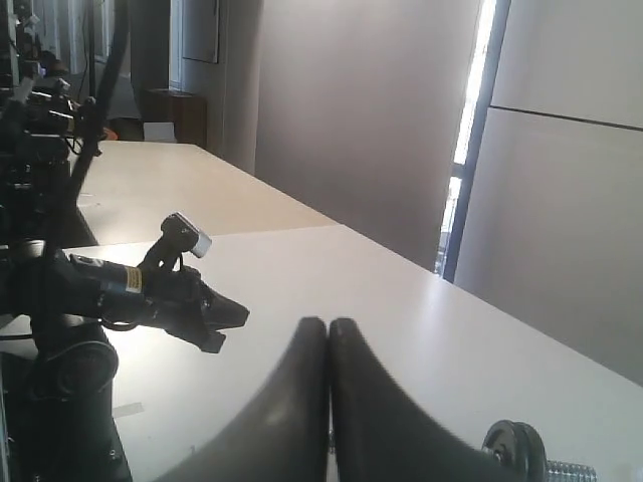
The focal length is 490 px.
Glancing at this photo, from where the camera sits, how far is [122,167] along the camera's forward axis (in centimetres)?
190.4

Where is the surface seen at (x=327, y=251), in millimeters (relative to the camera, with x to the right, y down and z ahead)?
(16, 83, 1278)

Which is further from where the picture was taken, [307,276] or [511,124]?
[511,124]

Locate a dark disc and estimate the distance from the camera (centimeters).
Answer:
(515,448), 52.6 centimeters

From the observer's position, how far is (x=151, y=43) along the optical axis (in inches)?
156.93

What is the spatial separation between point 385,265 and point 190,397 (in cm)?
66.2

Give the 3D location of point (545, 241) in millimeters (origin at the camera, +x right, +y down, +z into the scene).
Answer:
(609, 60, 1355)

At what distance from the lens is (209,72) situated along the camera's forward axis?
333.4 centimetres

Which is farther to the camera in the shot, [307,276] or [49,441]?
[307,276]

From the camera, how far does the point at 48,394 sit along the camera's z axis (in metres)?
0.470

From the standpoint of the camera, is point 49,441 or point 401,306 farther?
point 401,306

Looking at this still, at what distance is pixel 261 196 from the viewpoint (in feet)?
5.708

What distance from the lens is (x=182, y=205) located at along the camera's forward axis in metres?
1.520

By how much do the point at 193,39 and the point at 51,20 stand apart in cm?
97.0

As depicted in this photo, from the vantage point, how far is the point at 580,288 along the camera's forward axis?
1.282 m

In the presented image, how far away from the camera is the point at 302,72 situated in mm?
2334

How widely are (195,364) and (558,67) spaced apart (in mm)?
1140

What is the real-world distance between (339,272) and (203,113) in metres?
2.706
